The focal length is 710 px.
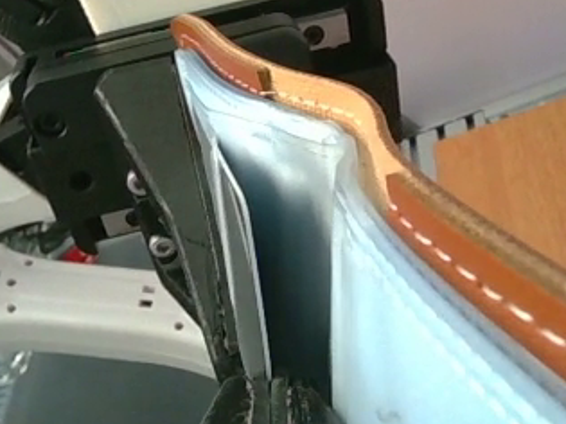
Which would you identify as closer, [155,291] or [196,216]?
[196,216]

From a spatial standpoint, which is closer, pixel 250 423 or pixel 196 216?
pixel 250 423

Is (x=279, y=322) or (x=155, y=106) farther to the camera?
(x=155, y=106)

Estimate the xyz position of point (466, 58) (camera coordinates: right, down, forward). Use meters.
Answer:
(0.174, -0.146, 0.665)

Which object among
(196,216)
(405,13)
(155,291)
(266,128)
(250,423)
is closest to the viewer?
(250,423)

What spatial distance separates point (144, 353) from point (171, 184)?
0.329 m

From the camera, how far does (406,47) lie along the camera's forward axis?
2.173 ft

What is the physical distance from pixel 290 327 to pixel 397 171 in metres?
0.036

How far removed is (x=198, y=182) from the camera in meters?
0.144

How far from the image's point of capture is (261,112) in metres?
0.106

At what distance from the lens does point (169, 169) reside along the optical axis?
147 millimetres

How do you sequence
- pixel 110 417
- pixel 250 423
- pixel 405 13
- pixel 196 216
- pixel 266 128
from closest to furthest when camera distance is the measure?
pixel 250 423
pixel 266 128
pixel 196 216
pixel 405 13
pixel 110 417

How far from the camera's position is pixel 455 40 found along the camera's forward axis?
0.649 m

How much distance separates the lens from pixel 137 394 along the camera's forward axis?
0.683m

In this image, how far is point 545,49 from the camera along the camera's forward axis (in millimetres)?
650

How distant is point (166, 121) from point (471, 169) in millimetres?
505

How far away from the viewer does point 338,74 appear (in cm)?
19.7

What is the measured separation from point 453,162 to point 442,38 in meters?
0.117

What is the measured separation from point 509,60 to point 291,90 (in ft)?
1.999

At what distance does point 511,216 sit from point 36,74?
0.469m

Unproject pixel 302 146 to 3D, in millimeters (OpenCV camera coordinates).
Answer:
(3, -10, 102)

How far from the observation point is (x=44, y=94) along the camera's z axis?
17.1 centimetres

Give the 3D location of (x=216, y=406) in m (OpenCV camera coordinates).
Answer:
(-0.008, 0.022, 0.083)
